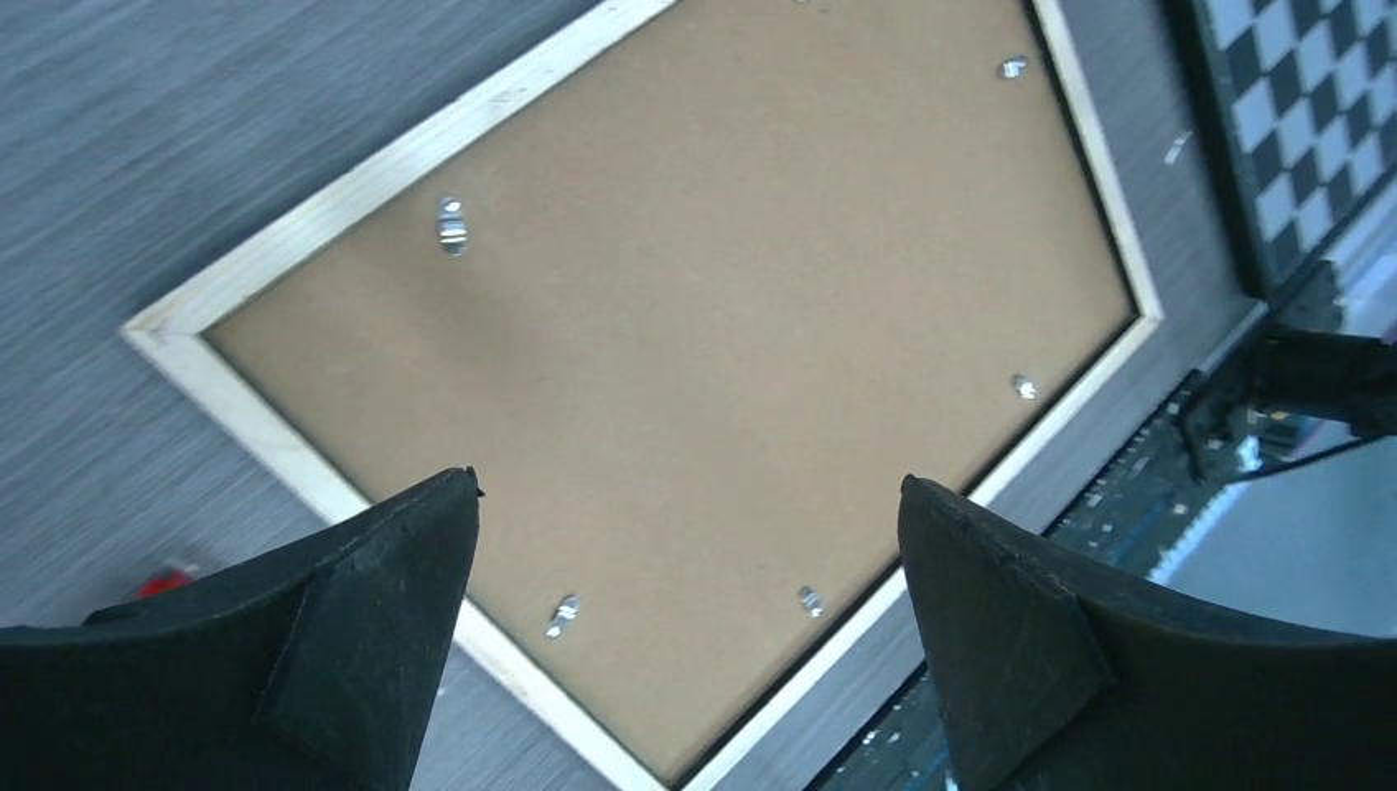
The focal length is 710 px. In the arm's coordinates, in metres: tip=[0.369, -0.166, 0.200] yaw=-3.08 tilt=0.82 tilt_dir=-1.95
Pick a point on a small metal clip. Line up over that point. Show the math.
Small metal clip: at (448, 215)
Going straight down, the gripper lands at: (520, 387)
Offset right in the picture ≈ -0.027 m
Offset up in the picture ≈ 0.072 m
Picture right, in the arm's axes = (cos(yaw), sin(yaw)) = (cos(-3.08), sin(-3.08)) = (-0.998, -0.062)
Picture up, in the arm's axes = (-sin(yaw), cos(yaw)) = (0.062, -0.998)
Move = offset right * picture right + offset up * picture up = -0.027 * (-0.998, -0.062) + 0.072 * (0.062, -0.998) = (0.031, -0.070) m
Goal = tip + move = (0.369, -0.166) + (0.031, -0.070) = (0.400, -0.236) m
Distance to move = sqrt(0.031^2 + (-0.070)^2) = 0.077 m
Lined up before moving (within 0.02 m)? 0.077 >= 0.02, so no
